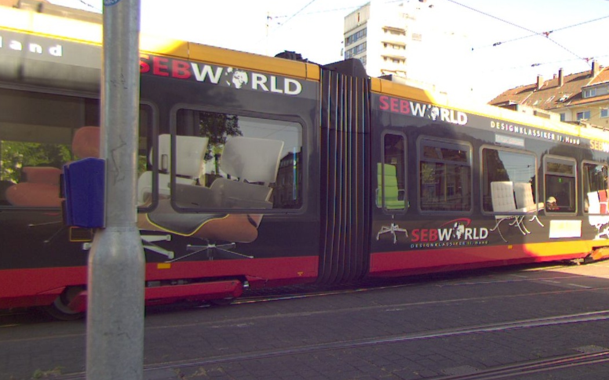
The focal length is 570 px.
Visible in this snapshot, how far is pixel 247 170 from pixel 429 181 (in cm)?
348

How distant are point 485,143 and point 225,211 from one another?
557cm

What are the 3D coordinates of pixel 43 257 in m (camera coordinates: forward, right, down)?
(6.35, -2.73, 0.68)

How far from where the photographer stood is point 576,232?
41.5ft

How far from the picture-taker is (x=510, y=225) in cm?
1110

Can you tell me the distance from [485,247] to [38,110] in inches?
306

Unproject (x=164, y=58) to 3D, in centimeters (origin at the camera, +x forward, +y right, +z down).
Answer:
(710, -166, -152)

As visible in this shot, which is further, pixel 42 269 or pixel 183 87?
pixel 183 87

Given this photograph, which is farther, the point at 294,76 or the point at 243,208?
the point at 294,76

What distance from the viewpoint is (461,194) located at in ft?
36.8

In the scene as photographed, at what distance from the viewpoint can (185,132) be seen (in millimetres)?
7270

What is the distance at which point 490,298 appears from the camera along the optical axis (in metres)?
7.82

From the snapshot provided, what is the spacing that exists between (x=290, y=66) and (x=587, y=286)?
6030 mm

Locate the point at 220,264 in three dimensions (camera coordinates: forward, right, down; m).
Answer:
(7.37, -1.05, 0.91)

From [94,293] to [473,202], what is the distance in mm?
6635

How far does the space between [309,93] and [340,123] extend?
68 cm

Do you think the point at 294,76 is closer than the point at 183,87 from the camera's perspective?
No

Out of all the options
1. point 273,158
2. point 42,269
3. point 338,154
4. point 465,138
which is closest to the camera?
point 42,269

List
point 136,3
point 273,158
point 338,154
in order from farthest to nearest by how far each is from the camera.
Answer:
point 338,154, point 273,158, point 136,3

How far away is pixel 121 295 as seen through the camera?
672 centimetres

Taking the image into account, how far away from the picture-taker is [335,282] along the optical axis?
9.53m

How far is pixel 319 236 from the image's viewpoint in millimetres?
8187

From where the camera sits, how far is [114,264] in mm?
6701
